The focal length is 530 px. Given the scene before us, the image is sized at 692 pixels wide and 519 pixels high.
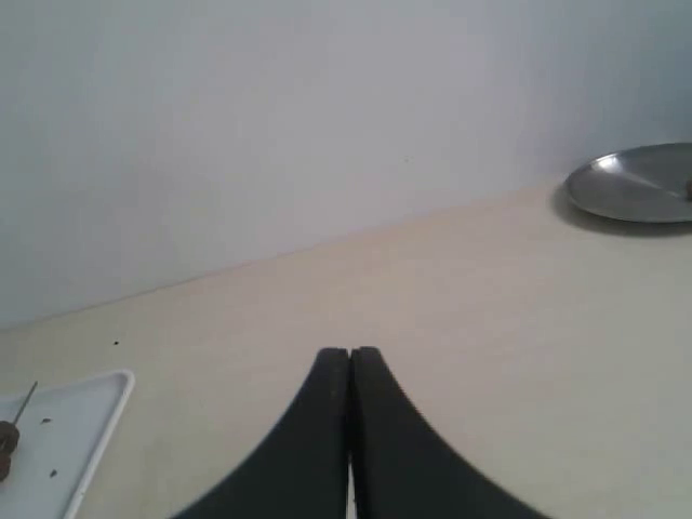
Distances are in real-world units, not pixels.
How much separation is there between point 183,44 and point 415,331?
37.5 centimetres

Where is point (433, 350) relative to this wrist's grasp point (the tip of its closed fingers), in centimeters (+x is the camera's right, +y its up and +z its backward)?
(7.4, -6.2, -33.3)

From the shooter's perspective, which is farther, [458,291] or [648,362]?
[458,291]

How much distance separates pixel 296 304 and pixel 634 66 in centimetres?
46.8

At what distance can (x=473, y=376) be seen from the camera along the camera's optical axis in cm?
41.6

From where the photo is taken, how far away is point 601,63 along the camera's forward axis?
1.996 feet

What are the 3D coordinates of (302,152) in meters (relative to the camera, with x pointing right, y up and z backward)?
(-0.049, 0.099, -0.623)

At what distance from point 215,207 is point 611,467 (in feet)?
1.591

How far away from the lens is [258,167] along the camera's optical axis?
62.7 centimetres

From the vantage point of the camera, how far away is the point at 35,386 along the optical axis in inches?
21.80

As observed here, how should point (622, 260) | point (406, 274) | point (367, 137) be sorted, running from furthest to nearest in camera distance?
point (367, 137)
point (406, 274)
point (622, 260)

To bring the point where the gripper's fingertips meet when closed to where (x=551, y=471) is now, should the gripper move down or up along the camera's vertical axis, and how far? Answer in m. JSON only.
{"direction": "down", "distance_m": 0.110}

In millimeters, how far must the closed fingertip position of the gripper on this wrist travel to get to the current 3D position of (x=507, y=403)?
301

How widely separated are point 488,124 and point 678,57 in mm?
225

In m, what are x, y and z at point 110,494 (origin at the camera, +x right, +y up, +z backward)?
(-0.175, -0.193, -0.404)

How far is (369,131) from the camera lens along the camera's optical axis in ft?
2.026

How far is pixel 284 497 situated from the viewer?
0.065 meters

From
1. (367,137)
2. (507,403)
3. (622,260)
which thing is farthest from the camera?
(367,137)

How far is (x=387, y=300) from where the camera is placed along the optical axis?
21.04 inches

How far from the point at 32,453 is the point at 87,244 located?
26.6cm

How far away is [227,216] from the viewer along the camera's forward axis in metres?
0.653

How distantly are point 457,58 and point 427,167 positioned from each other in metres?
0.127

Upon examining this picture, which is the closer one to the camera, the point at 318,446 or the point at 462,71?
the point at 318,446

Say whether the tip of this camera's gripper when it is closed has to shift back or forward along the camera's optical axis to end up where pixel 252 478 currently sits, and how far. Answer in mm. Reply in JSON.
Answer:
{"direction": "back", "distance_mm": 50}

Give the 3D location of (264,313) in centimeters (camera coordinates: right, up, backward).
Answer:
(-8.6, -8.0, -57.0)

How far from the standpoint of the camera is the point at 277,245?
67.7cm

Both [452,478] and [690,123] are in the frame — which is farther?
[690,123]
